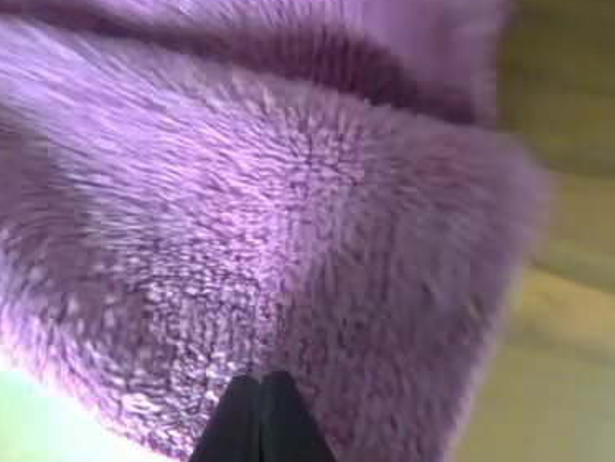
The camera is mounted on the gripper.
Estimate how far from the lens the cloth at x=192, y=205 is. Use a full sentence.
Answer:
The cloth at x=192, y=205 is at a depth of 12.4 centimeters.
Depth to point x=375, y=235, please. Use a full sentence.
Answer:
In this image, the depth of point x=375, y=235 is roughly 12.1 centimeters.
what depth is point x=289, y=405 at
Use a full sentence.
Answer:
The z-distance from the camera to point x=289, y=405 is 7.9 centimeters.
What distance separates point x=292, y=172 from the camera? Use a full sentence.
Answer:
From the lens, point x=292, y=172 is about 12.0 centimeters away.
Determine the distance from the cloth at x=192, y=205 to point x=569, y=4. Use a full sentence.
Answer:
In the real scene, the cloth at x=192, y=205 and point x=569, y=4 are separated by 9.0 centimeters, point to point.
Work out how far point x=175, y=314 is from point x=53, y=228. Use a full sentence.
Answer:
The real-world distance between point x=175, y=314 and point x=53, y=228 is approximately 3.7 centimeters.
What's the distance from my viewpoint to point x=244, y=205? Use a full sentence.
Answer:
Point x=244, y=205 appears at a camera distance of 12.3 centimeters.
Looking at this photo, what's the depth of point x=569, y=4? Use a full sentence.
Answer:
From the lens, point x=569, y=4 is about 11.1 centimeters away.
